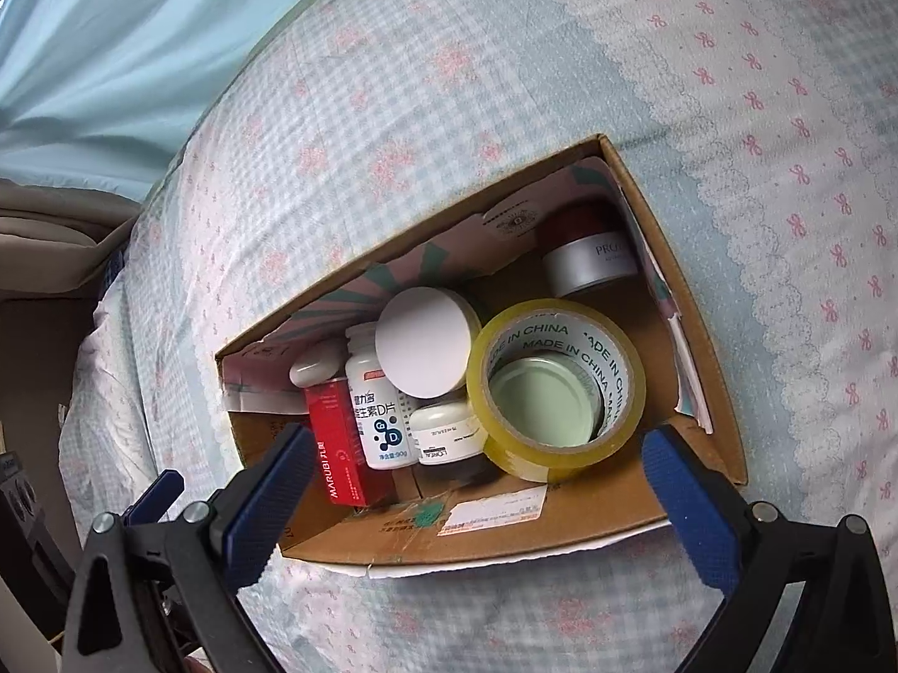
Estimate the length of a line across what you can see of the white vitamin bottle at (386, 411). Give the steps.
Physical span: about 10.3 cm
Edges: (366, 323), (400, 467)
Apparent span = sqrt((400 - 366)^2 + (467 - 323)^2) = 148 px
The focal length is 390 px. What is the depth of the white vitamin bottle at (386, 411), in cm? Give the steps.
Distance from the camera = focal length * physical span / apparent span = 390 * 10.3 / 148 = 27.1 cm
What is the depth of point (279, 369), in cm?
29.6
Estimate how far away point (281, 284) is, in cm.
35.5
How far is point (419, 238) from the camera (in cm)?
18.4
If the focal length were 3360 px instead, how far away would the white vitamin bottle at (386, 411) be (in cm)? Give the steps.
Distance from the camera = focal length * physical span / apparent span = 3360 * 10.3 / 148 = 233.8 cm
